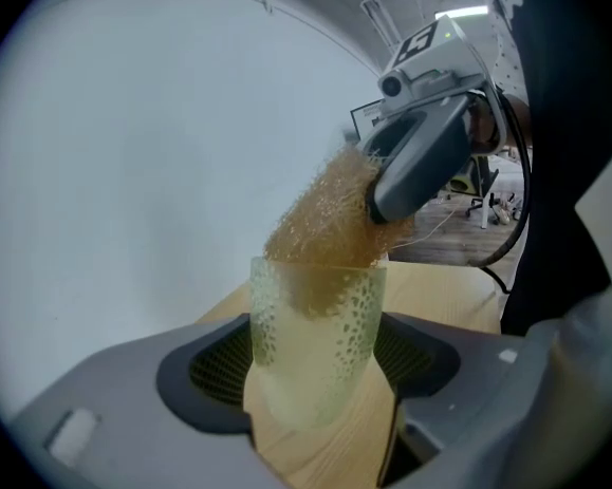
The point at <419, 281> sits 27.3 centimeters from the camera.
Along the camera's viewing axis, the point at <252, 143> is 48.8 centimeters out.
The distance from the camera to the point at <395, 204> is 6.7 centimeters.
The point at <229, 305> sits 42.1 centimeters from the camera.
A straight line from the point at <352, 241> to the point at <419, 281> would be 29.1 centimeters long.
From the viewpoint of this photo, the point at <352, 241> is 7.8 centimeters away.
